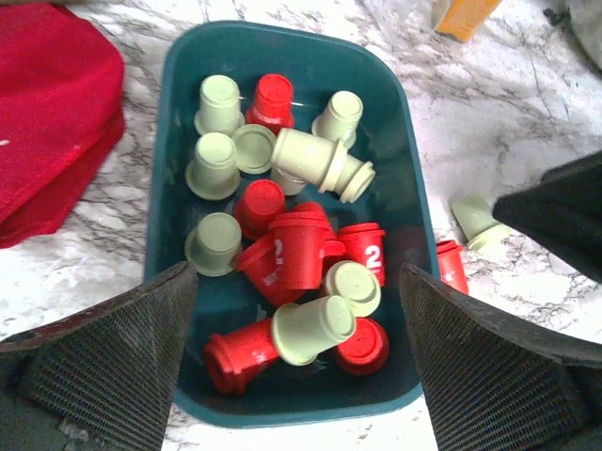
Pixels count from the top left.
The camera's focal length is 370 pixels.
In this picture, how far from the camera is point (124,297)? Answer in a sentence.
Point (124,297) has a depth from the camera of 0.103 m.
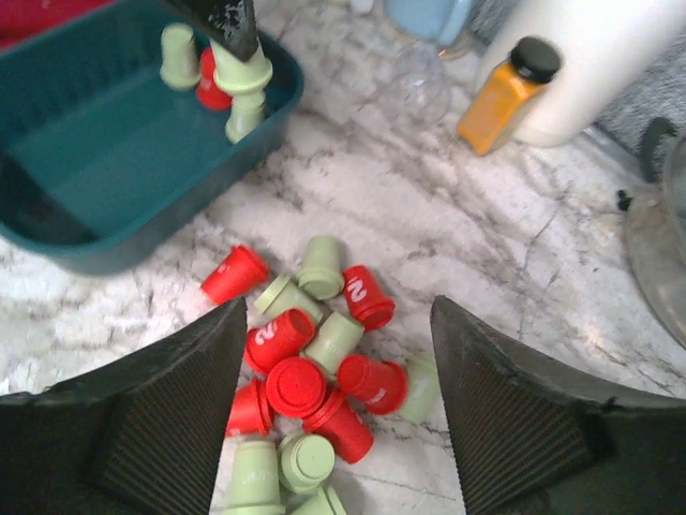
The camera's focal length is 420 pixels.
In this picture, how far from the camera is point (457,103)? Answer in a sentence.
Point (457,103) has a depth from the camera of 0.457 m.
